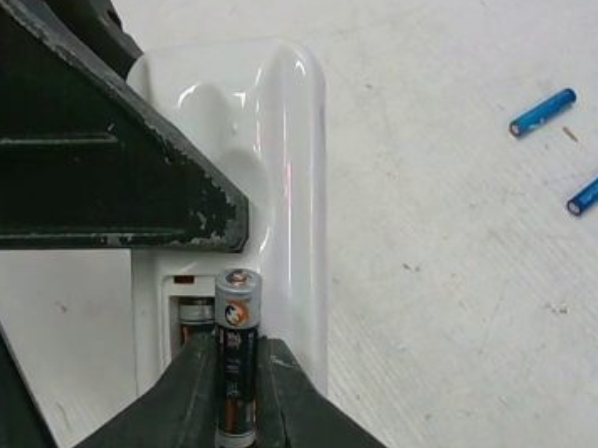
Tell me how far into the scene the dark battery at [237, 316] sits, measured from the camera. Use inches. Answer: 5.5 in
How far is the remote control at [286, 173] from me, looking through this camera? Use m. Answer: 0.150 m
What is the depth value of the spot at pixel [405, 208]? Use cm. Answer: 39.1 cm
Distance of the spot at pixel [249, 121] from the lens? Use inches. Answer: 5.9 in
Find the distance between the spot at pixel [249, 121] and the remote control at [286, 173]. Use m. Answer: 0.014 m
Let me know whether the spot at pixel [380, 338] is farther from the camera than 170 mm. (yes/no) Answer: yes
